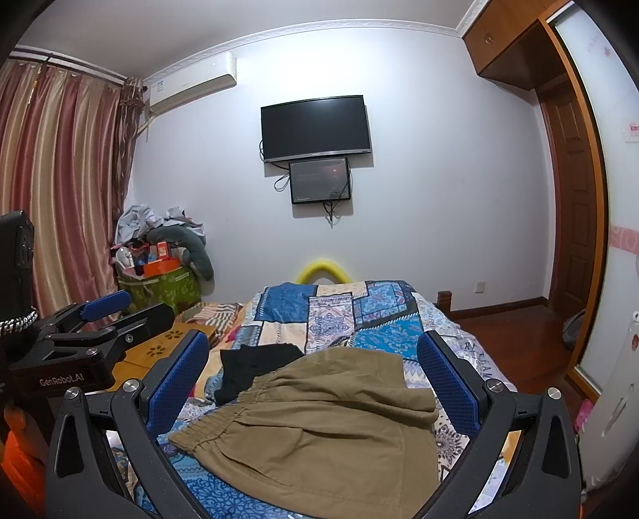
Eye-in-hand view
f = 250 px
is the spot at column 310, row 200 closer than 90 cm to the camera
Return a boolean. false
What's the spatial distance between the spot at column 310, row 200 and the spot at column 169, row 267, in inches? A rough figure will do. Just about 43 in.
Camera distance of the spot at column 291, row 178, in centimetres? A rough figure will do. I'd estimate 157 cm.
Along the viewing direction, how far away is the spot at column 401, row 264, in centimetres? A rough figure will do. Close to 169 cm.
